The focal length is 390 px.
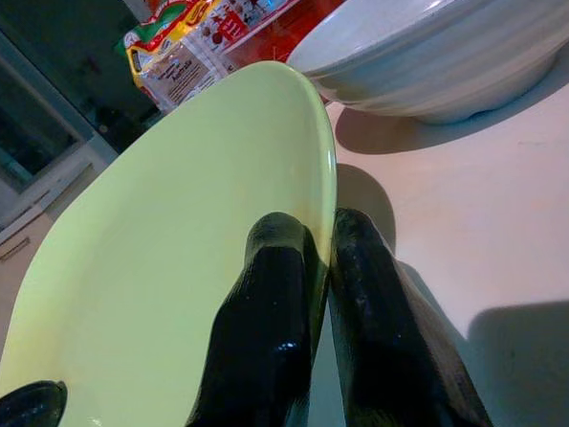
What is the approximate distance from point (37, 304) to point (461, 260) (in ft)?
0.75

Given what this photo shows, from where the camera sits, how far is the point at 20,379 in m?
0.20

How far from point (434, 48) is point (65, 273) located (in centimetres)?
23.1

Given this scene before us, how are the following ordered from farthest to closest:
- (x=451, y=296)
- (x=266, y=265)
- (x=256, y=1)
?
(x=256, y=1)
(x=451, y=296)
(x=266, y=265)

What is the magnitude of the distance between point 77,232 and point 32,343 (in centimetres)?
6.8

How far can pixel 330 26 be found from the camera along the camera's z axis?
237mm

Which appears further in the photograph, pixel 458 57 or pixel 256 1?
pixel 256 1

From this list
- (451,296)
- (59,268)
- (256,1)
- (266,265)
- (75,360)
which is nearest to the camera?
(266,265)

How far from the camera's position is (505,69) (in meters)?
0.14

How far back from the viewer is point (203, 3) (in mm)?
390

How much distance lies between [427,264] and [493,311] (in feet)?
0.09

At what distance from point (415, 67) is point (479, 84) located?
3.2cm

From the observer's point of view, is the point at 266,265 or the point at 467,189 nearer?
the point at 266,265

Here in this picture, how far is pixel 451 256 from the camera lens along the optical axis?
129 millimetres

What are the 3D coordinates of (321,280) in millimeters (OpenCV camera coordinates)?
(8, 14, 80)

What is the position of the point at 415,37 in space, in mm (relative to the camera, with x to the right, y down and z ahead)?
(42, -57, 123)

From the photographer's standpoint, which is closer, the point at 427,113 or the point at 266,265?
the point at 266,265

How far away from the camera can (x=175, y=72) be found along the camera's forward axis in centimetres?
38.1

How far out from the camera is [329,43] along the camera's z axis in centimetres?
23.0

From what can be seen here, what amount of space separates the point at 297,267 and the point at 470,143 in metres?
0.13

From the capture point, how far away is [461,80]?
0.474 feet

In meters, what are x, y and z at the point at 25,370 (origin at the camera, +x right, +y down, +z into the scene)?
(-0.136, 0.083, 0.203)

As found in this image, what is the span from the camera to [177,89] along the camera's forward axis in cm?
38.7
